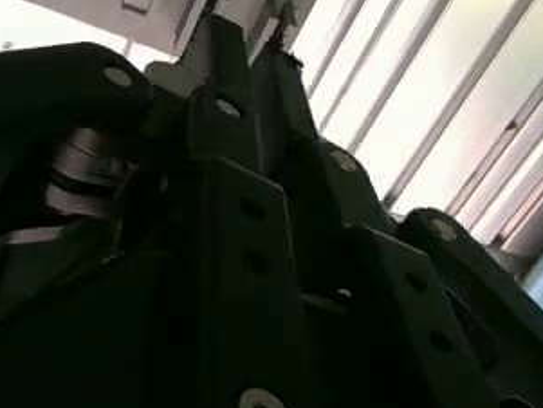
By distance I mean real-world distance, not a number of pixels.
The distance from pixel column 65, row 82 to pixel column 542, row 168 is 389 mm.
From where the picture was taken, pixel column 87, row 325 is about 74 mm away.
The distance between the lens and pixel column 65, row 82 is 100 mm.
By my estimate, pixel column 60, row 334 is 71 mm from the camera.
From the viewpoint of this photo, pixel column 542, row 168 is 441 mm away.
